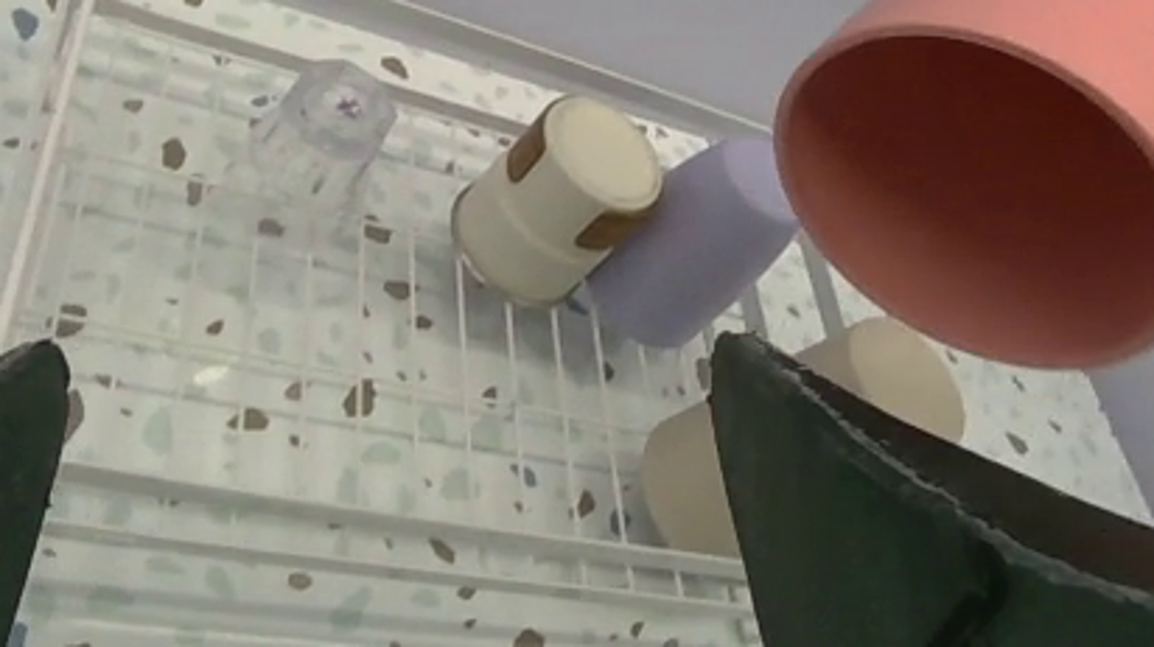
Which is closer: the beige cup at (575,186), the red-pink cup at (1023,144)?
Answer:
red-pink cup
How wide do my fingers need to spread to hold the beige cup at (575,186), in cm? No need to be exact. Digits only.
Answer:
7
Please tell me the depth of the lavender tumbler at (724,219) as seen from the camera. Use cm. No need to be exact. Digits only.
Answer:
51
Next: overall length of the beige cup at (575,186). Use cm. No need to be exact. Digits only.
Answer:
10
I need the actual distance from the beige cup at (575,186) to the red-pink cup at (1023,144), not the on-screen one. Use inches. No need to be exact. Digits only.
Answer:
10
